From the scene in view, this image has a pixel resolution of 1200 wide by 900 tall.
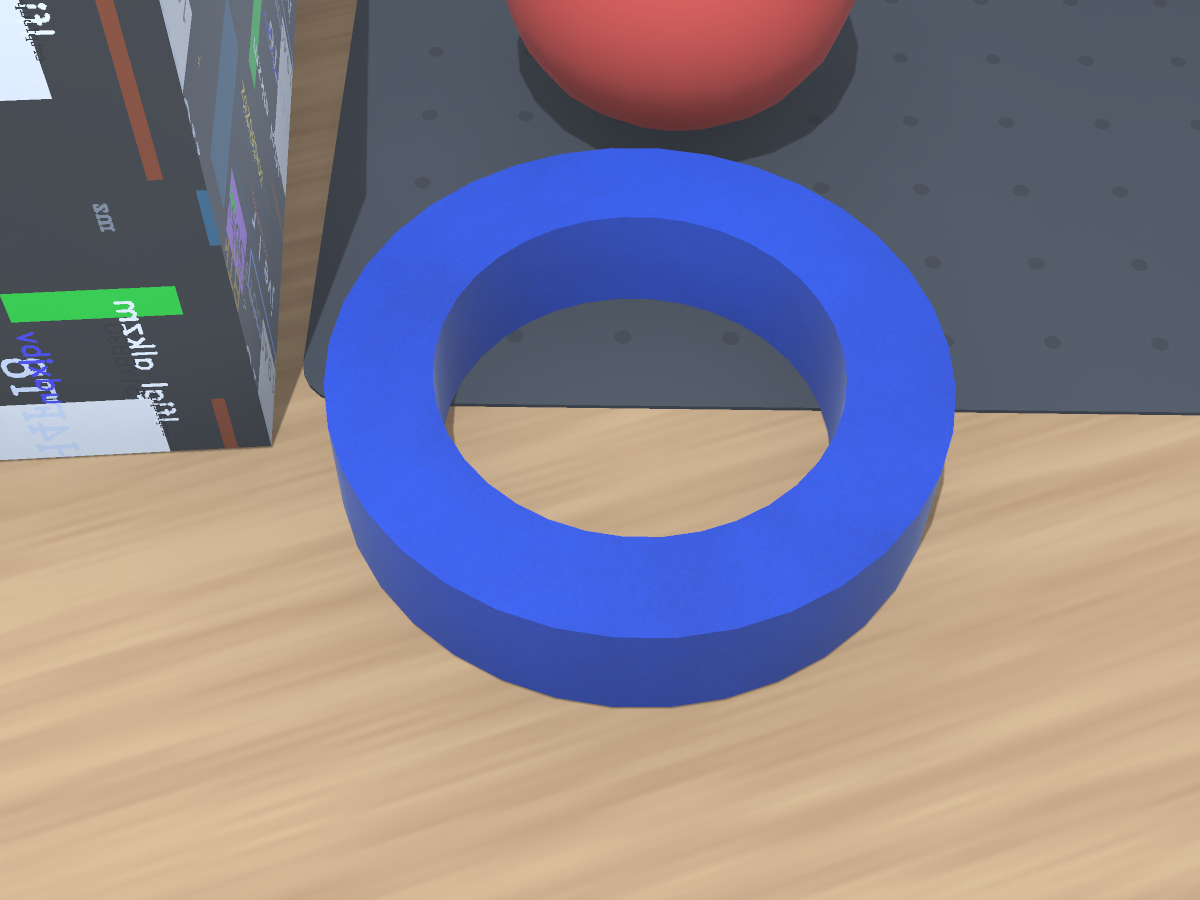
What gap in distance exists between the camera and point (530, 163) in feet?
1.082

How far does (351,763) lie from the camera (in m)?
0.277

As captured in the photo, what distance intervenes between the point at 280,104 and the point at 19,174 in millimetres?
109

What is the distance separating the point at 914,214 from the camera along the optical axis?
0.356 metres

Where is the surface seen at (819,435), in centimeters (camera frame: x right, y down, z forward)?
(4.3, -0.3, 32.0)

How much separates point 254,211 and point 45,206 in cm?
5.5

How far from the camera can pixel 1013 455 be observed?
0.318m

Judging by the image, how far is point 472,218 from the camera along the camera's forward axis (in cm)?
32.0

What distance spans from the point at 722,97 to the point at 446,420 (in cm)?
8.9

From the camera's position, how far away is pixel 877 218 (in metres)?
0.355

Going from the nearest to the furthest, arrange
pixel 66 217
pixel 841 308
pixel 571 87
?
pixel 66 217 < pixel 841 308 < pixel 571 87

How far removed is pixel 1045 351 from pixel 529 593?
129 millimetres

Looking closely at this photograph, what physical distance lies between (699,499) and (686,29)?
9.4cm

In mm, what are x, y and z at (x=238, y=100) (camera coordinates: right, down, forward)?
(-66, -64, 298)

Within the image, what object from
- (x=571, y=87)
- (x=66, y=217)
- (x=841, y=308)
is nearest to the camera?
(x=66, y=217)

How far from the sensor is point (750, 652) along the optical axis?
27.4cm

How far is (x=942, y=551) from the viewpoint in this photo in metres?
0.305

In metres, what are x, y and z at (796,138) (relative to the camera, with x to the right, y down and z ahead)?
(0.045, -0.071, 0.370)

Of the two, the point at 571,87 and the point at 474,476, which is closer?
the point at 474,476

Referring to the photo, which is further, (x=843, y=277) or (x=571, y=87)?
(x=571, y=87)

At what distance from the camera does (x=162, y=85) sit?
243mm

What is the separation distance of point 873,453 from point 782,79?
0.096 meters
